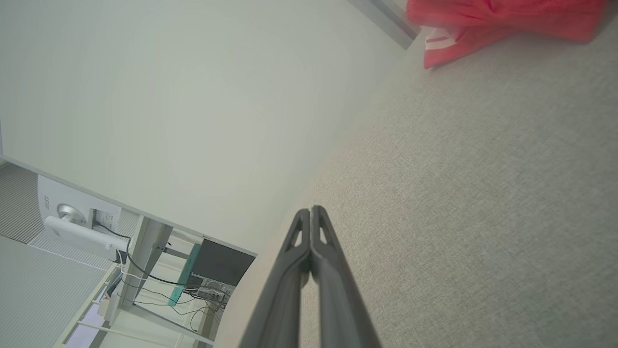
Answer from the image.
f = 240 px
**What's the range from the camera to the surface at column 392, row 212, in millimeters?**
Around 251 millimeters

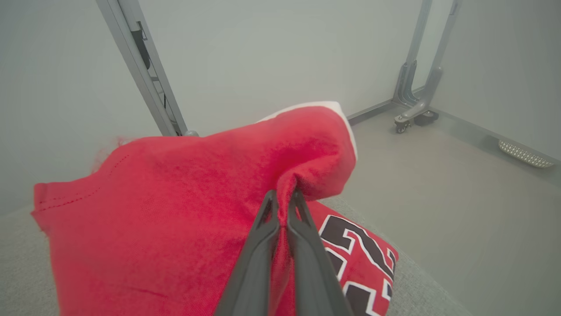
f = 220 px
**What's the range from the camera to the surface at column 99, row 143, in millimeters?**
Around 504 millimeters

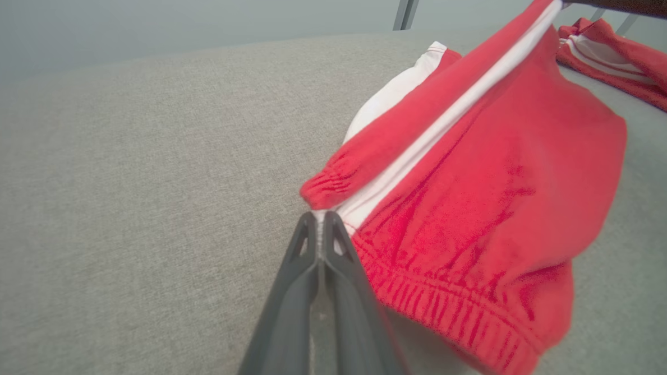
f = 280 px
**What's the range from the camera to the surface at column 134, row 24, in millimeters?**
Around 488 millimeters

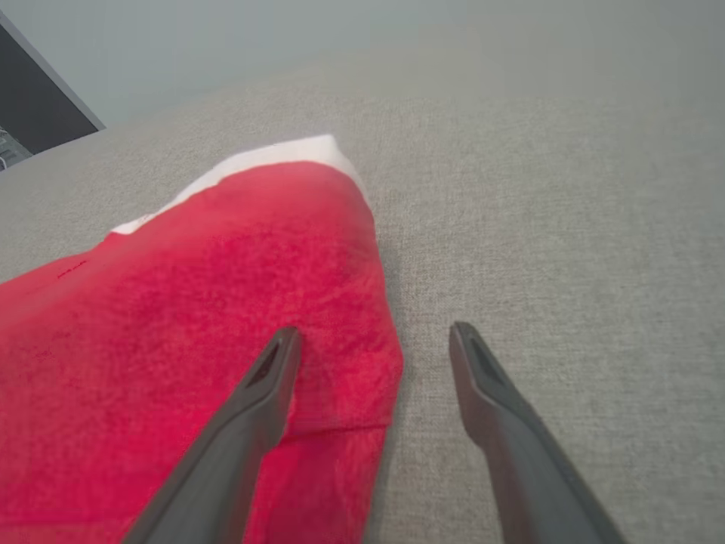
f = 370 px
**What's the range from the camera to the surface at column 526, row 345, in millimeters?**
Around 126 millimeters

